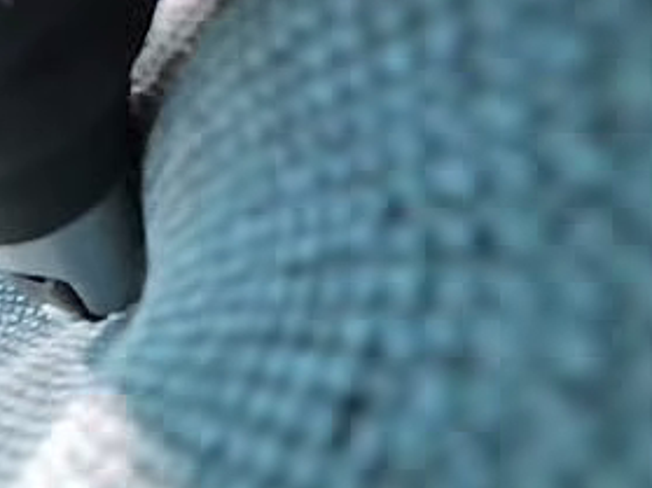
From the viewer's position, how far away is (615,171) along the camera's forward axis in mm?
67

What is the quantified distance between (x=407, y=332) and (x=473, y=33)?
0.094ft

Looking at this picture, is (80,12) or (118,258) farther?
(118,258)

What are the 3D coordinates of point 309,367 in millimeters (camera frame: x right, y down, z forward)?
(-2, 12, 75)

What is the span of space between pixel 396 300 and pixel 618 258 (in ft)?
0.061

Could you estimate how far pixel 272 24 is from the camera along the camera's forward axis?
0.081 metres

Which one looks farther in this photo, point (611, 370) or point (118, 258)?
point (118, 258)

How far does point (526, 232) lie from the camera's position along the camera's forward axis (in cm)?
7.0

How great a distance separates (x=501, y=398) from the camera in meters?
0.066

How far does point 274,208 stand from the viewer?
82mm

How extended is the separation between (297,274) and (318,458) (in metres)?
0.019

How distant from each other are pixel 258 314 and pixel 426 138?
0.082ft

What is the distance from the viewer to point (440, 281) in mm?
71

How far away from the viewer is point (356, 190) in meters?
0.079

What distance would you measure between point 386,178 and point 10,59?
3.8 cm

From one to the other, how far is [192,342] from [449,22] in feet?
0.144

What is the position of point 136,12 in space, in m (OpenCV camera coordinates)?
(-0.019, -0.024, 0.073)

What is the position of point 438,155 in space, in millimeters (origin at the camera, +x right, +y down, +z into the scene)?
(10, -9, 75)

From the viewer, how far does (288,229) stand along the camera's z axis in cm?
8.1

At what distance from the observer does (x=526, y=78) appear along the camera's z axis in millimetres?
71
